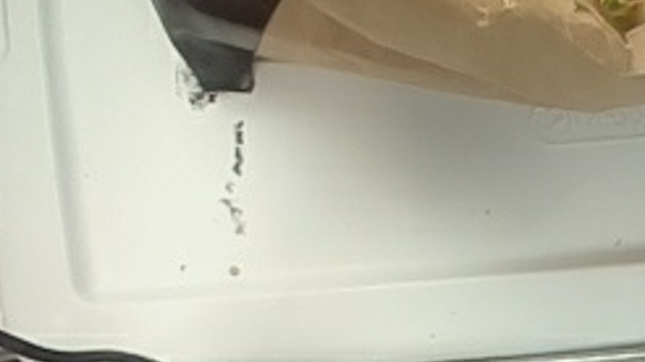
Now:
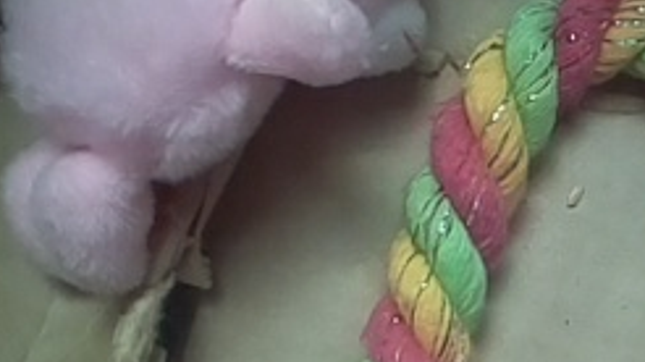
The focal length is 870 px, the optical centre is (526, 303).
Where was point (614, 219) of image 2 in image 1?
out of view
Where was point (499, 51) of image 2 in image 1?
out of view
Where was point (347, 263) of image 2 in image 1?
out of view
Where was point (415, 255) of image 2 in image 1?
out of view
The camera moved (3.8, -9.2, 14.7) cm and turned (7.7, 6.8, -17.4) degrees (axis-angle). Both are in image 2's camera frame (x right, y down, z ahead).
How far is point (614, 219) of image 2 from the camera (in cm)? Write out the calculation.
In image 1: out of view, so can't triangulate
Estimated depth ≈ 14.9 cm
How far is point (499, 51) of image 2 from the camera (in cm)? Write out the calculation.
In image 1: out of view, so can't triangulate
Estimated depth ≈ 13.5 cm
